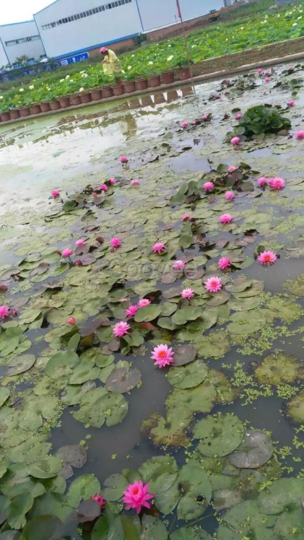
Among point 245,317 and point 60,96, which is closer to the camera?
point 245,317

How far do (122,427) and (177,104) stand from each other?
26.7ft

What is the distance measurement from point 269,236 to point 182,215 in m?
0.89

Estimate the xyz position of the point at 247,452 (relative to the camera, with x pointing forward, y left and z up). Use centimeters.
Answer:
(132, -35, -66)

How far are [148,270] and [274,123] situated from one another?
294 centimetres

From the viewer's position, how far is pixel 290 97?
5.80 meters

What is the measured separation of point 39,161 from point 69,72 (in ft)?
71.3

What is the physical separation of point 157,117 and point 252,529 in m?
7.54

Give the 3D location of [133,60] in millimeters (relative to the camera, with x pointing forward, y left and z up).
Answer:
(18500, 967, 10701)

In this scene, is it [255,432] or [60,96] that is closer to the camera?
[255,432]

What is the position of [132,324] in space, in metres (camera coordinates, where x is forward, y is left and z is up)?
(2.08, 0.11, -0.31)

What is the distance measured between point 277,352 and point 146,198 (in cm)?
245

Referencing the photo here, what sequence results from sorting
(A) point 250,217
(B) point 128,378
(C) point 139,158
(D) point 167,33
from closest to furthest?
(B) point 128,378
(A) point 250,217
(C) point 139,158
(D) point 167,33

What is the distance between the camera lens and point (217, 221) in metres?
2.93

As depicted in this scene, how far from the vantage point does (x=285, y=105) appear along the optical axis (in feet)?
17.9

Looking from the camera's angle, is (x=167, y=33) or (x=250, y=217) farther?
(x=167, y=33)

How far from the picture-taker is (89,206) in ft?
13.3

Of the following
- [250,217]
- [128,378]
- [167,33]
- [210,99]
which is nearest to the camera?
[128,378]

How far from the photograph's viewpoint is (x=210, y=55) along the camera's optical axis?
13305 mm

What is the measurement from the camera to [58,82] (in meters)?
19.5

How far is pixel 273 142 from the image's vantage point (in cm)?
418

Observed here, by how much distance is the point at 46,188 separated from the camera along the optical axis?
17.1ft

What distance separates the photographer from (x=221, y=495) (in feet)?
4.00
